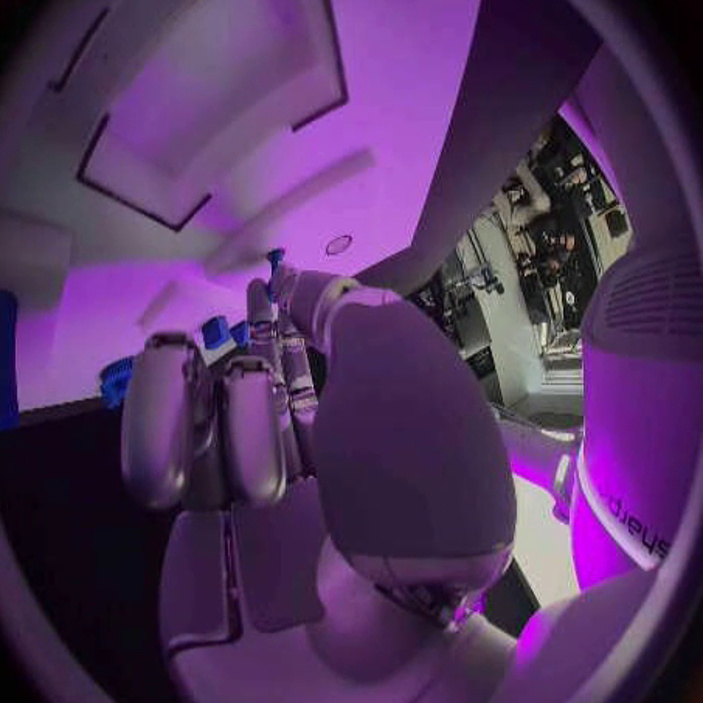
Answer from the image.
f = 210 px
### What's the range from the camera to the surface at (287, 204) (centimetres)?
9.2 cm

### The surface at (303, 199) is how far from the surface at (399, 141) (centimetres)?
5.7 cm

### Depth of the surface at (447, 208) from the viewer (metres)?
0.187 m

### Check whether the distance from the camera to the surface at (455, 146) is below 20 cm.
yes

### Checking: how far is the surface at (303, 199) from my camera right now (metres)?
0.094 m

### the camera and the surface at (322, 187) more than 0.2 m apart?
no

